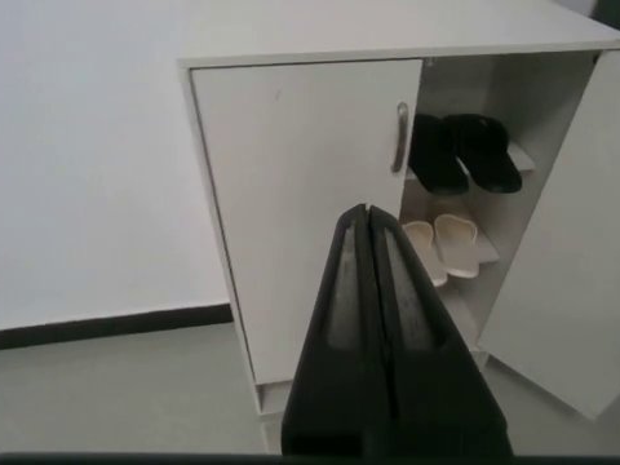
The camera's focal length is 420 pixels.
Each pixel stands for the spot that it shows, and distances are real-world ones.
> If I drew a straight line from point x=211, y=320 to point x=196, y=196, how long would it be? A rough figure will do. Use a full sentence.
The distance separating point x=211, y=320 and point x=196, y=196 is roughly 317 millimetres.
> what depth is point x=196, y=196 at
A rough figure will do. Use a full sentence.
From where the picture was taken, point x=196, y=196 is about 730 millimetres away.
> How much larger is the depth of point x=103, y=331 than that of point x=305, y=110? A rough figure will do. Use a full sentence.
Depth-wise, point x=103, y=331 exceeds point x=305, y=110 by 508 millimetres.
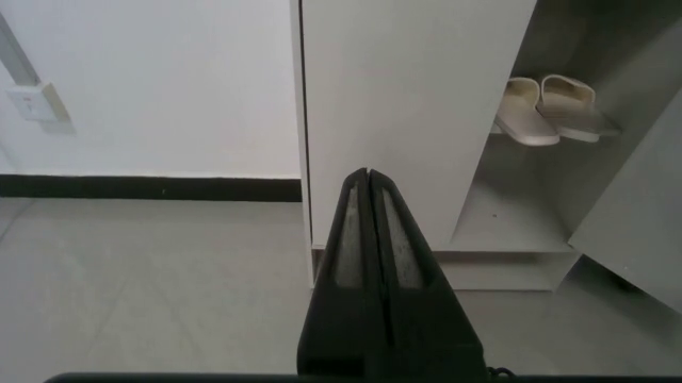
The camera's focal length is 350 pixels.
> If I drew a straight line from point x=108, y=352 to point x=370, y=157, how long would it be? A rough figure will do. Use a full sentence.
The distance separating point x=108, y=352 and point x=370, y=157 is roughly 493 millimetres.
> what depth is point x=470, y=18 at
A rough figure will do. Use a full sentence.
From where the picture was taken, point x=470, y=18 is about 314 millimetres away.
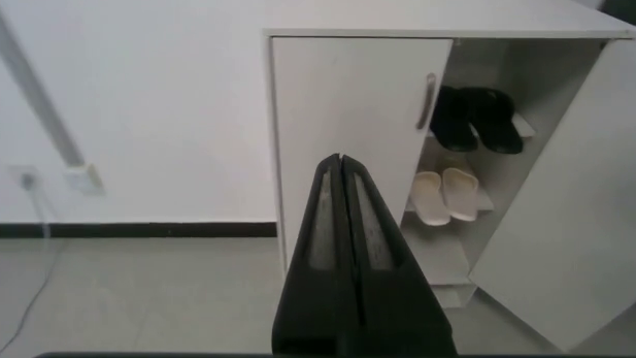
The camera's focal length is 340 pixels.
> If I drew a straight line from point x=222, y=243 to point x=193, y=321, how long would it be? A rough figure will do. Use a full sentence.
The distance separating point x=222, y=243 and point x=193, y=321 is roughly 214 millimetres.
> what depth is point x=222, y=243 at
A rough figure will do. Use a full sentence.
From where the picture was taken, point x=222, y=243 is about 931 millimetres away.
